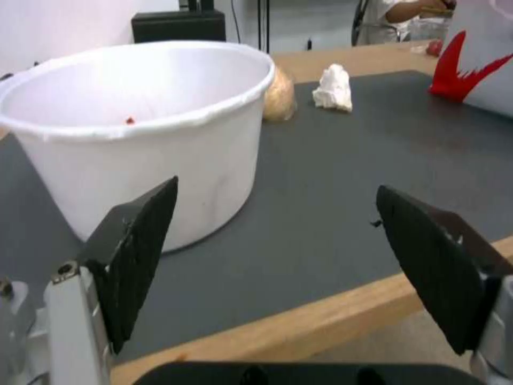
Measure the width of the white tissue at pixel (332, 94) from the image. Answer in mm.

56 mm.

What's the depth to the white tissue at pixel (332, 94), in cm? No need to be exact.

41 cm.

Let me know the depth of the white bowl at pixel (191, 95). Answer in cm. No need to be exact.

32 cm.

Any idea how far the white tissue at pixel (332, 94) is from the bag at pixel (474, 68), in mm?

219 mm.

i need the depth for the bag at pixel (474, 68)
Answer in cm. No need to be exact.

40 cm.

